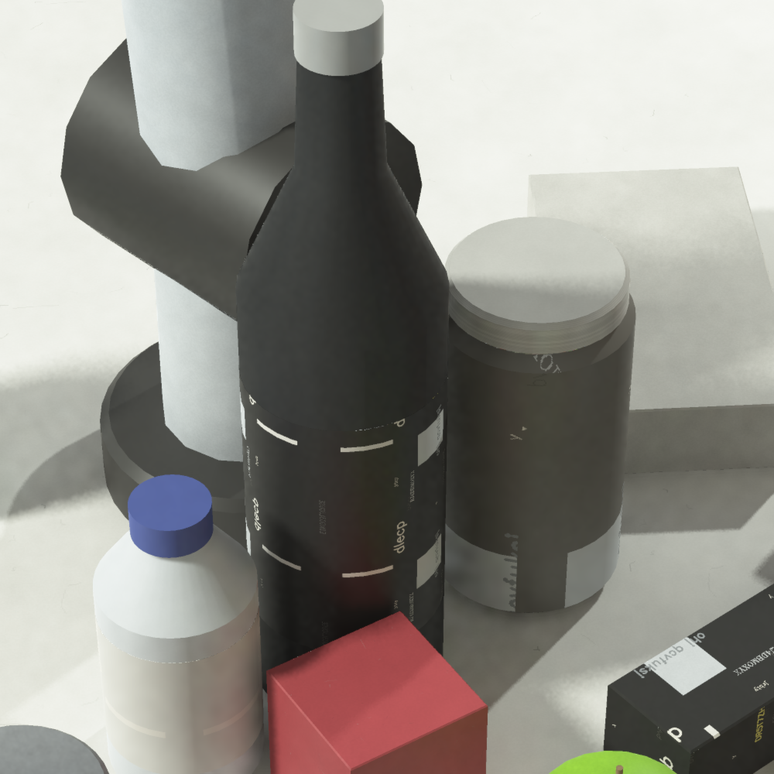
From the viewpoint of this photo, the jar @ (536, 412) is 104.5 cm away.
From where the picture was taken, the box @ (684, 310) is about 121.5 cm away.
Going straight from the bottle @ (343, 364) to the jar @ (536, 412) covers 11.4 cm.
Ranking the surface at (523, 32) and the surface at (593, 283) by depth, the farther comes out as the surface at (523, 32).
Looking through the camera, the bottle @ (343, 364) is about 95.8 cm away.
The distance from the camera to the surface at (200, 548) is 98.6 cm.
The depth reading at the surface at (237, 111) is 102.5 cm.
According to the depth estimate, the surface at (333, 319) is 95.1 cm from the camera.
